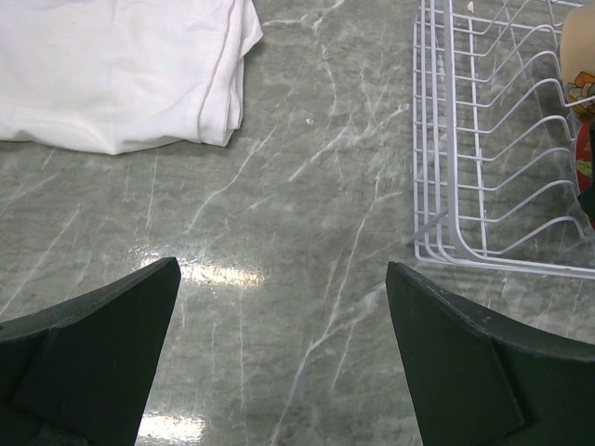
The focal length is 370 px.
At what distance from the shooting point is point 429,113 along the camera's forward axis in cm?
37.8

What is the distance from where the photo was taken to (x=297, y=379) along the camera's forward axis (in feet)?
0.97

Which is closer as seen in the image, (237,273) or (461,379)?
(461,379)

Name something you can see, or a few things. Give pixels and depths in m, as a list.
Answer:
- rack (483,139): 0.377 m

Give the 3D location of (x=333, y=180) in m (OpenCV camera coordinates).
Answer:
(0.035, -0.042, 0.345)

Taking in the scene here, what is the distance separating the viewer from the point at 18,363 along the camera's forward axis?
0.213ft

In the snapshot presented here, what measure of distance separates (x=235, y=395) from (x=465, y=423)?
0.794 feet

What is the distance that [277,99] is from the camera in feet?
1.18

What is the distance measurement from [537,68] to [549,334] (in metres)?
0.45

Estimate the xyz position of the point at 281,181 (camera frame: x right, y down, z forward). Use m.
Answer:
(-0.014, -0.041, 0.339)

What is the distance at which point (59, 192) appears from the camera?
0.31 metres

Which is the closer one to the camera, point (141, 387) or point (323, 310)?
point (141, 387)

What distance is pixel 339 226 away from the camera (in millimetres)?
334

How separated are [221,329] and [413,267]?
7.01 inches

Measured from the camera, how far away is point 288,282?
0.32 m

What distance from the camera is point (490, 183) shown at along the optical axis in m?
0.36

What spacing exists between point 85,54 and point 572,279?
493 millimetres

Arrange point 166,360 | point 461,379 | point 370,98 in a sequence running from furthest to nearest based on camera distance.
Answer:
point 370,98, point 166,360, point 461,379
